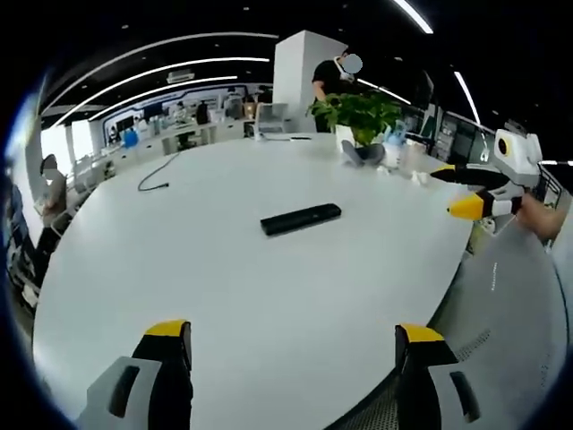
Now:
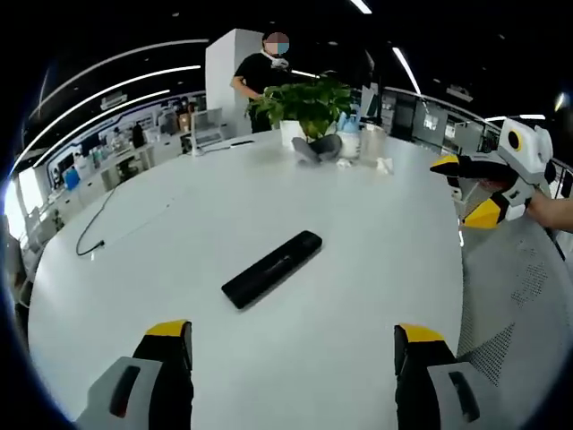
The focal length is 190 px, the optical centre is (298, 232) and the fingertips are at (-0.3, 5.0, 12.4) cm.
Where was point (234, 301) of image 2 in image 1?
[266, 231]
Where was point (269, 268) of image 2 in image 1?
[299, 218]
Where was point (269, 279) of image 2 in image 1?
[297, 224]
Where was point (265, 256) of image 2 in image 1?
[298, 210]
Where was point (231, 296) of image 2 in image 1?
[265, 226]
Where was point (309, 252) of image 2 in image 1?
[330, 216]
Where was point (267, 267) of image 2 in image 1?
[297, 217]
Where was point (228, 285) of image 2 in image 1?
[266, 220]
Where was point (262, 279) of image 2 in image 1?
[292, 223]
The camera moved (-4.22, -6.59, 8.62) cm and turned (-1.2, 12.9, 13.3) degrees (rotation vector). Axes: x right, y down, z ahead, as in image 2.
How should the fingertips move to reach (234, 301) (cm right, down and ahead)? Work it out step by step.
Same point in image 1: (266, 231)
Lens distortion: too large to triangulate
Estimated depth ≈ 19.1 cm
Right of the camera ≈ -7.0 cm
Down from the camera ≈ 7.6 cm
Offset = (right, down, depth) − fingertips = (-7.0, 7.6, 19.1) − (-0.3, 5.0, 12.4) = (-6.7, 2.6, 6.7) cm
Is that point where the fingertips would close? no
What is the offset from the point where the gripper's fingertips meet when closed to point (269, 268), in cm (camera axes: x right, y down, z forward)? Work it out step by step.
Same point in image 1: (299, 218)
Lens distortion: small
With the camera's turn undone = (299, 218) rotated by (1.2, -12.9, -13.3) degrees = (252, 219)
Disparity in y = 219 − 268 = -49 px
Pixels from centre = 219 − 232 = -13 px
Depth = (focal length × move down − pixels from centre × move ahead) ÷ disparity = (190 × (-6.59) − (-13) × 8.62) ÷ (-49) = (-1252.1 − (-112.06)) ÷ (-49) = -1140.04 ÷ (-49) = 23.3 cm
Right of the camera = (x − centre x) × depth ÷ focal length = (269 − 298) × 23.3 ÷ 190 = -3.6 cm
Down from the camera = (y − centre y) × depth ÷ focal length = (268 − 232) × 23.3 ÷ 190 = 4.4 cm
Offset = (right, down, depth) − fingertips = (-3.6, 4.4, 23.3) − (-0.3, 5.0, 12.4) = (-3.3, -0.6, 10.9) cm
Is that point where the fingertips would close? no
